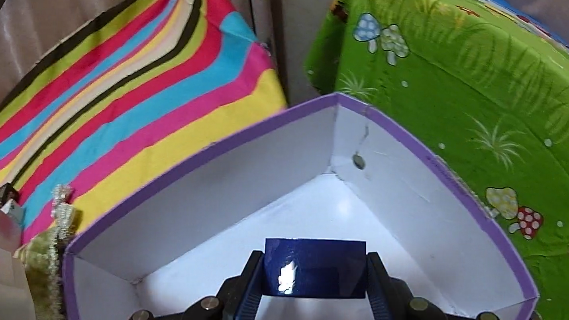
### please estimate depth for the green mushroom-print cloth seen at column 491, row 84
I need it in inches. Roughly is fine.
9in.

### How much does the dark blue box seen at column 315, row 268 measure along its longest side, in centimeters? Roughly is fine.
Best guess, 5cm.

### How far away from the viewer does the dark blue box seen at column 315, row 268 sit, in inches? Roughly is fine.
The dark blue box seen at column 315, row 268 sits about 4in away.

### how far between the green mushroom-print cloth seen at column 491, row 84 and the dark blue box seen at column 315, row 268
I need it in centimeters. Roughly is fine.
Roughly 29cm.

